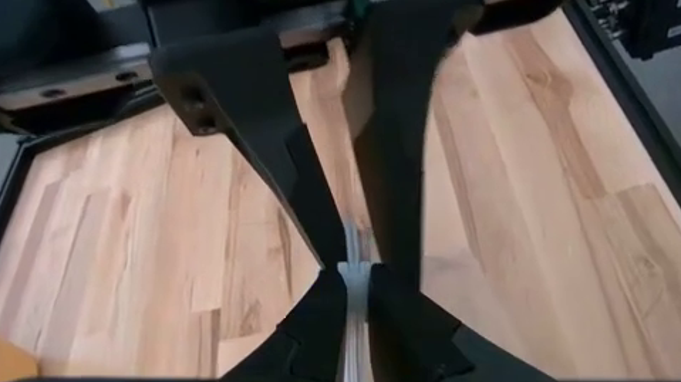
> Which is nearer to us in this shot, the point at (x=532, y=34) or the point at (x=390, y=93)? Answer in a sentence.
Between the point at (x=532, y=34) and the point at (x=390, y=93), the lens is nearest to the point at (x=390, y=93).
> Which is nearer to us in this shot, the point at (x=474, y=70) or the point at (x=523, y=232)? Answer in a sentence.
Between the point at (x=474, y=70) and the point at (x=523, y=232), the lens is nearest to the point at (x=523, y=232).
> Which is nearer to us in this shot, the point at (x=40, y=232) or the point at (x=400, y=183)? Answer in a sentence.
Between the point at (x=40, y=232) and the point at (x=400, y=183), the lens is nearest to the point at (x=400, y=183).
